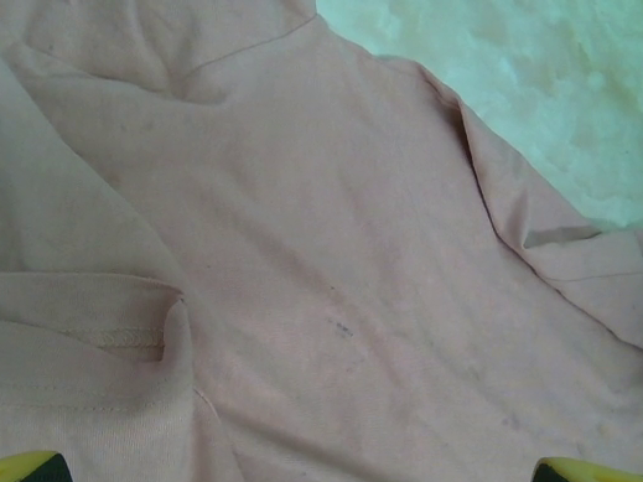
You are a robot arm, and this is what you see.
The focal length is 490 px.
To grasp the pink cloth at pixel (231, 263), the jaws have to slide left.
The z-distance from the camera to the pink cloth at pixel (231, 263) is 0.200 m.
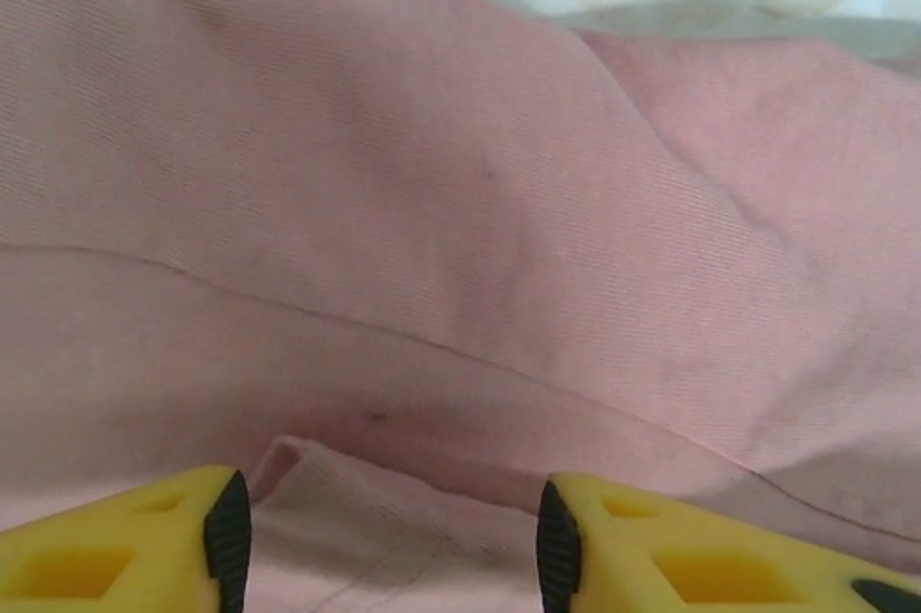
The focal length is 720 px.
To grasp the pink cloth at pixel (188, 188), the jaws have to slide left.
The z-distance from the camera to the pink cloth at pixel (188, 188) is 0.110 m.
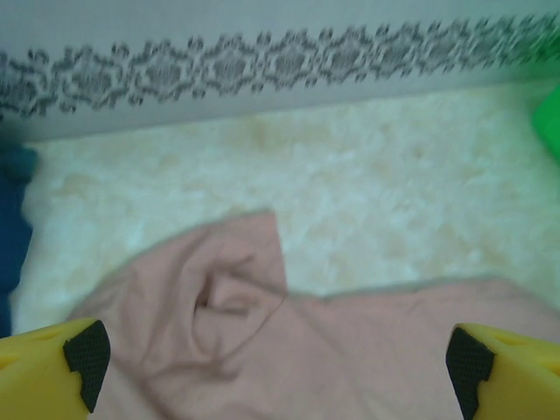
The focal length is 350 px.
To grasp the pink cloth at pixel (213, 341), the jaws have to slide left.
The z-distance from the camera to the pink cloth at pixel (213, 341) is 0.282 m.
